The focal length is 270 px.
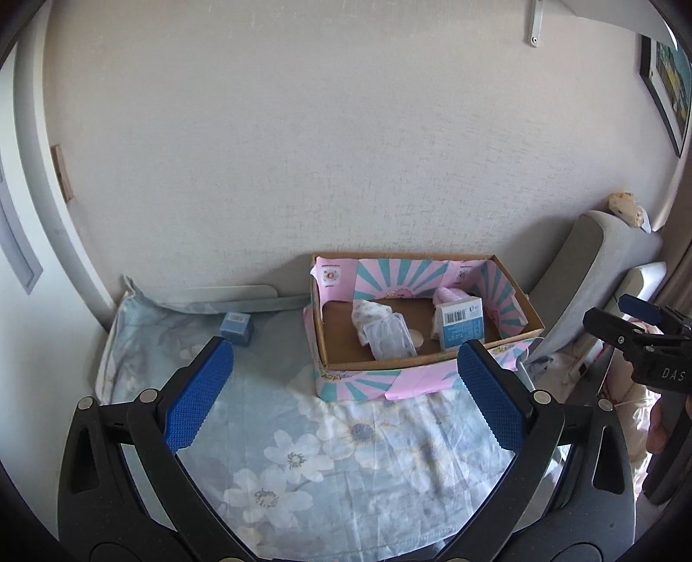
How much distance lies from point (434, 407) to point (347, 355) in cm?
14.3

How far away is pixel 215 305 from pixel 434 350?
13.57 inches

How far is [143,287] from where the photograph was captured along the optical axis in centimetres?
34.4

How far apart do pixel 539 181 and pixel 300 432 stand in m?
0.531

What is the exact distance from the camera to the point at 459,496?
225mm

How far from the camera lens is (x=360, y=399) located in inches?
12.65

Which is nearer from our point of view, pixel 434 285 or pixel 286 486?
pixel 286 486

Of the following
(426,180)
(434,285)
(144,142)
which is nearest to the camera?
(144,142)

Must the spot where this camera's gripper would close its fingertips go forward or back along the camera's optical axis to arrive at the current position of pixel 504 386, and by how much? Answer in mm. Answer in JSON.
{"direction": "back", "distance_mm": 58}

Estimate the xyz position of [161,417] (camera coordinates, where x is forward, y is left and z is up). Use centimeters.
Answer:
(5.8, 5.7, -4.1)

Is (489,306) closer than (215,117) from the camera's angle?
No

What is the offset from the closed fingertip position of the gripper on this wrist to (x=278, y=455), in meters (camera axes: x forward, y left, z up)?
(0.123, 0.080, -0.167)

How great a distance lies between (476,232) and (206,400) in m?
0.439

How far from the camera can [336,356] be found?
36.1 centimetres

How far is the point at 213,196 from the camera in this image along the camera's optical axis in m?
0.290

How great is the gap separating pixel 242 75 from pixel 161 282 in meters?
0.323

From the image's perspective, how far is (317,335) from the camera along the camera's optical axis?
27.1 centimetres

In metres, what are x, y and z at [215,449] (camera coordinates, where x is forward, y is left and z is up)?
(0.242, 0.158, -0.201)

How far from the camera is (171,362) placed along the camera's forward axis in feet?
1.028

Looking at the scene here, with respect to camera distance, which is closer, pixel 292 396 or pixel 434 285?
pixel 292 396

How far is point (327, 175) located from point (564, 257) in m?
0.509

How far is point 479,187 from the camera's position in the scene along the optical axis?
347 mm

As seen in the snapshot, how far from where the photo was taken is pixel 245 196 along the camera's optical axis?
0.990ft

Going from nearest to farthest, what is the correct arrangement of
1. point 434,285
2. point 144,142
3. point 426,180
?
point 144,142
point 426,180
point 434,285

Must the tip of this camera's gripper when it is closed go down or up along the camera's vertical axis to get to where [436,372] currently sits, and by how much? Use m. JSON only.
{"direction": "down", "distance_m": 0.072}

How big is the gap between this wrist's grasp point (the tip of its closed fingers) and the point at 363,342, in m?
0.232

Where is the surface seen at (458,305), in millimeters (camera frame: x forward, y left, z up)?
(338, -150, -32)
